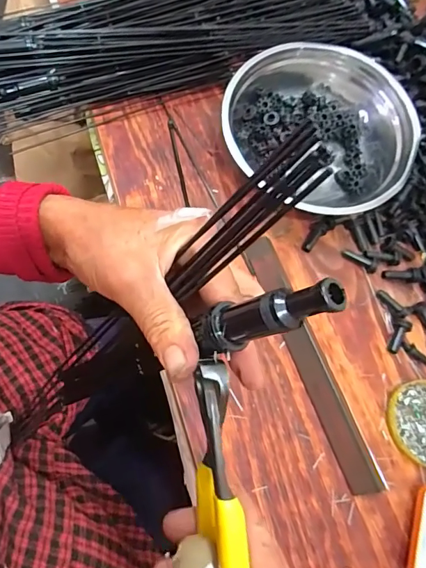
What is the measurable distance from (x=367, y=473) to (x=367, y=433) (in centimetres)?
3.9

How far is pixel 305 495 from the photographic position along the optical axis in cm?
44.2

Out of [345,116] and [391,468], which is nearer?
[391,468]

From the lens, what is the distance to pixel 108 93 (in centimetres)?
52.6

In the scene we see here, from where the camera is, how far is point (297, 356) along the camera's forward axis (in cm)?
48.9

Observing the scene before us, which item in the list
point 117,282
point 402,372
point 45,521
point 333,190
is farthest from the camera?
point 333,190

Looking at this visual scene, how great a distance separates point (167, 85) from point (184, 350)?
0.447 m

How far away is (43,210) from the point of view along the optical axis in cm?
24.7

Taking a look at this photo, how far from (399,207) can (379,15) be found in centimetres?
32.1

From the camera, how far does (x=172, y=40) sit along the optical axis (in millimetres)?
526

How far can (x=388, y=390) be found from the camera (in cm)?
50.3

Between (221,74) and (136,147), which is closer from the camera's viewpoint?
(136,147)

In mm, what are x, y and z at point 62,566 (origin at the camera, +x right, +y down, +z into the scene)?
(-158, 287, 436)

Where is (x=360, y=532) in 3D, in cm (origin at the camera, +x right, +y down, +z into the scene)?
(12.6, 22.7, 44.7)

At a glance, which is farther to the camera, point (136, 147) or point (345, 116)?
point (345, 116)

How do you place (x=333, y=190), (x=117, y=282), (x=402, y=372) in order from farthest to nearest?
1. (x=333, y=190)
2. (x=402, y=372)
3. (x=117, y=282)

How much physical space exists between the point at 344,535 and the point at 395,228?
1.125 feet

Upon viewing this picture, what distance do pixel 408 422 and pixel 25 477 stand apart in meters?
0.417

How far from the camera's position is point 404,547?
451 millimetres

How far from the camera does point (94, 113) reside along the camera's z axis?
0.521 meters

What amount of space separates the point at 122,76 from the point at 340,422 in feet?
1.527

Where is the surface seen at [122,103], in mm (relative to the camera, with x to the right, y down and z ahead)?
(-122, -235, 531)

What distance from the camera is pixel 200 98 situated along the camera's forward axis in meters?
0.573
